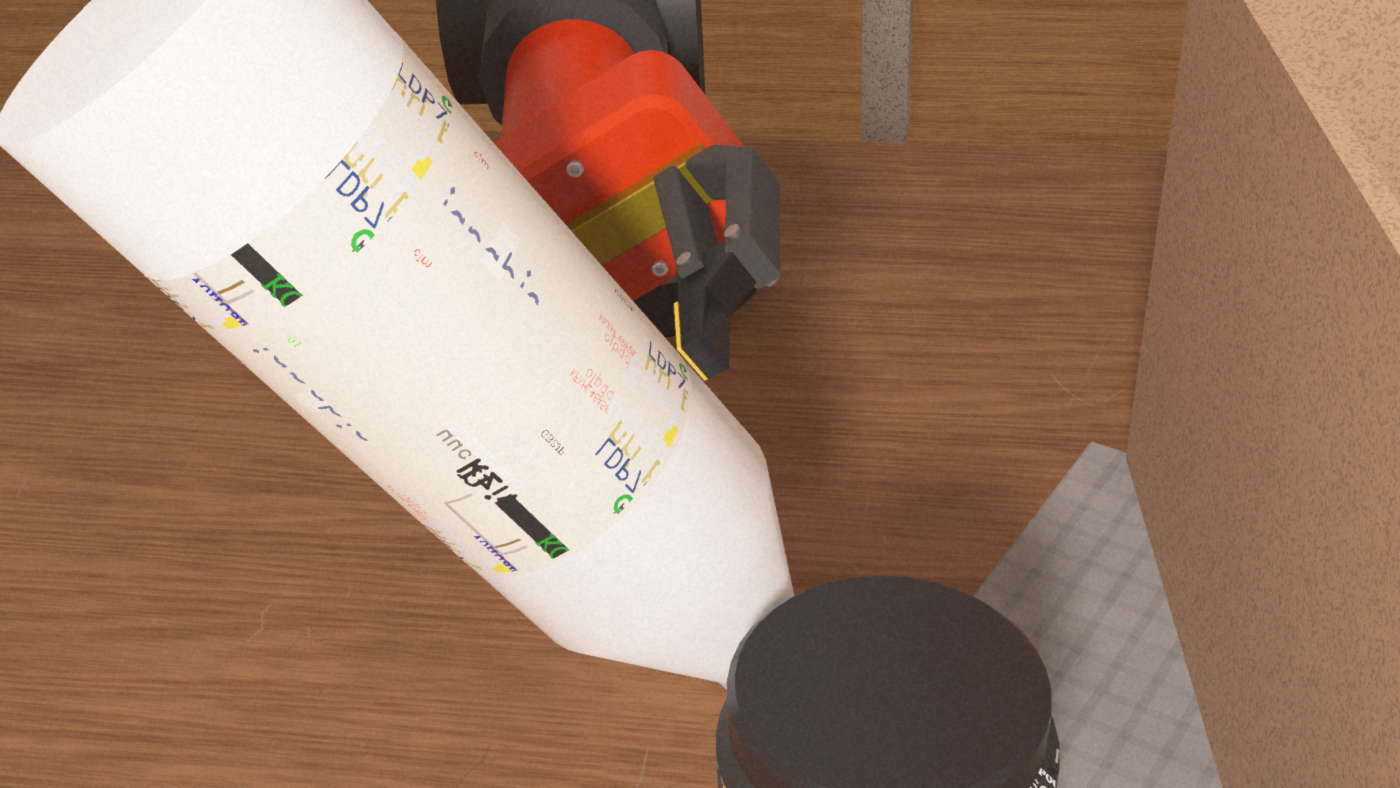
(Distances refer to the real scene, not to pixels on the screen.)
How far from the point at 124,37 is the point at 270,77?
34 mm

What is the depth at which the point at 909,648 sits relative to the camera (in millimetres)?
391

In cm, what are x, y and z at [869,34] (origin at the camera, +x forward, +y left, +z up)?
(196.6, -20.3, 43.2)

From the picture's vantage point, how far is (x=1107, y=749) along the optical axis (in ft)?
1.767

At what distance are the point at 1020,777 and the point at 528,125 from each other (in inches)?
9.63

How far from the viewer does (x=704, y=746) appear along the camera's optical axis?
0.548 m

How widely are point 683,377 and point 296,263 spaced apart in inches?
4.27

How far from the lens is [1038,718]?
0.371 m

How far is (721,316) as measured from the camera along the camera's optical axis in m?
0.424

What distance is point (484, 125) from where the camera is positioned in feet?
8.632

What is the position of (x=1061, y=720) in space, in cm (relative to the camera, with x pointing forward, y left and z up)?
(55.0, -12.1, -11.0)

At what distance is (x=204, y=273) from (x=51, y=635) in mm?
325

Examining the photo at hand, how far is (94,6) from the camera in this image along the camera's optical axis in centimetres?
36.2

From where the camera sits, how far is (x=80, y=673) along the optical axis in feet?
1.932

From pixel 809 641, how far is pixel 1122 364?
14.34 inches

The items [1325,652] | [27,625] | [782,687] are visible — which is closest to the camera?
[782,687]

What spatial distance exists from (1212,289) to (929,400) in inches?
7.52

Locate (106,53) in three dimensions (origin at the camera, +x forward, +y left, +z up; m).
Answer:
(0.326, 0.118, 0.068)

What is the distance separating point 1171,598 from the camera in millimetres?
588

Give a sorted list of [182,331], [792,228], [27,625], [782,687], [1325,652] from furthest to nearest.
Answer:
[792,228], [182,331], [27,625], [1325,652], [782,687]

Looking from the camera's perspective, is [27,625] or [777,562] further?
[27,625]

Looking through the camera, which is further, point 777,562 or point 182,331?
point 182,331
